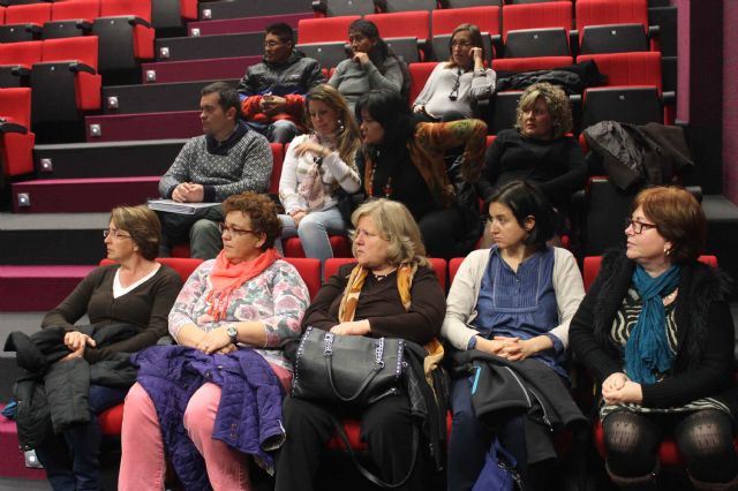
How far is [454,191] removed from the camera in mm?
2555

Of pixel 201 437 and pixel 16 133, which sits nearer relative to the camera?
pixel 201 437

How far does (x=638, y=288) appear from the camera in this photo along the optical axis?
1.87m

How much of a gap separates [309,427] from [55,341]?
0.73 m

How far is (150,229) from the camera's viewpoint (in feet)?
7.56

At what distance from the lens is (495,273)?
80.8 inches

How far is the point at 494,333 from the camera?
6.58 ft

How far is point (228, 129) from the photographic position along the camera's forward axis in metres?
2.88

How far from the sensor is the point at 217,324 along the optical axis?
2.13m

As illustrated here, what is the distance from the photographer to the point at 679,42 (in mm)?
3748

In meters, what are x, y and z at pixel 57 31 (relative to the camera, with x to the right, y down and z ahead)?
(-1.88, -1.29, 5.02)

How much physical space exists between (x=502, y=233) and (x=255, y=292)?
649 mm

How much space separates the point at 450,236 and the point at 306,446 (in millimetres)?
906

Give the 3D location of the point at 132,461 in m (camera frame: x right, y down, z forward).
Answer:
(-0.55, 0.50, 1.91)

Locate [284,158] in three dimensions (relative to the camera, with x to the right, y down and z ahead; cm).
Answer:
(-30, -31, 298)

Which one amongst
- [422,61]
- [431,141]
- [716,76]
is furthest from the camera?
[422,61]

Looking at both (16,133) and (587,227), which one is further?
(16,133)

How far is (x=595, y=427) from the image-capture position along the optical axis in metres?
1.79

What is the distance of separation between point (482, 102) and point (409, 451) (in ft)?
6.24

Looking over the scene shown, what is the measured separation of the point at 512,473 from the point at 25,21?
498cm

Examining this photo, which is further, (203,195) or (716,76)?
(716,76)

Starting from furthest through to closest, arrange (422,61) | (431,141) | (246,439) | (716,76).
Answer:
(422,61), (716,76), (431,141), (246,439)

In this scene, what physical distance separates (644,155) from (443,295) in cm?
102
